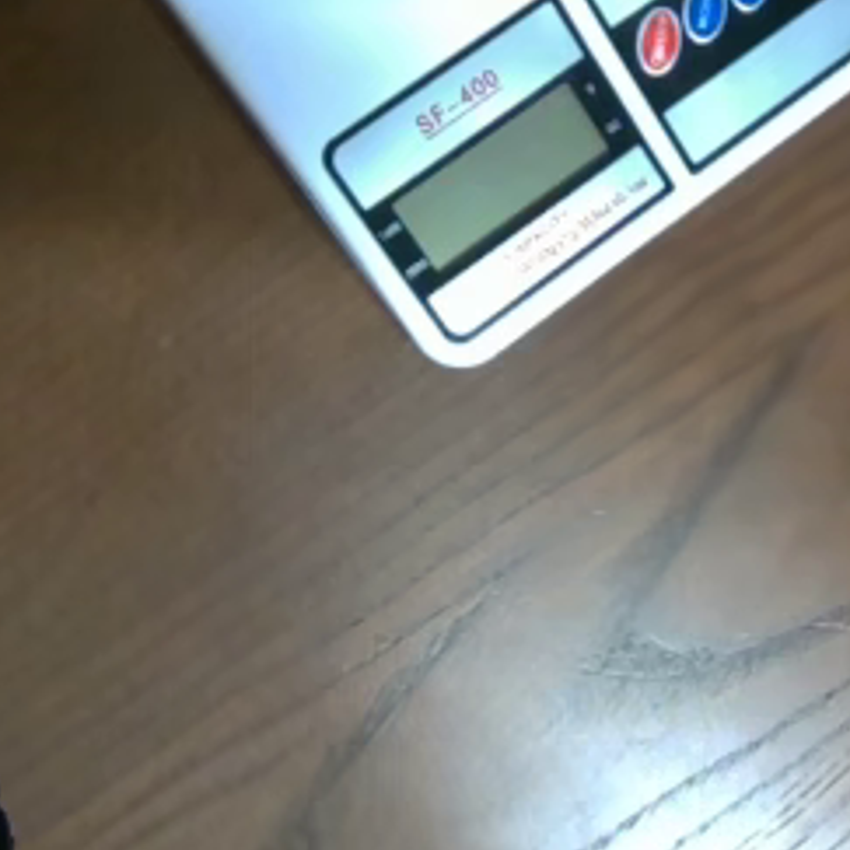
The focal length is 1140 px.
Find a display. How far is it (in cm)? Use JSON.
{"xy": [512, 166], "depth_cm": 26.8}
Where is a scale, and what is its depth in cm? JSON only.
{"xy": [526, 1], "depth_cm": 26.4}
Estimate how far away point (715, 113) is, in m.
0.28
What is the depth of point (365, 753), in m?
0.28
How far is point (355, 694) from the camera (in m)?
0.28
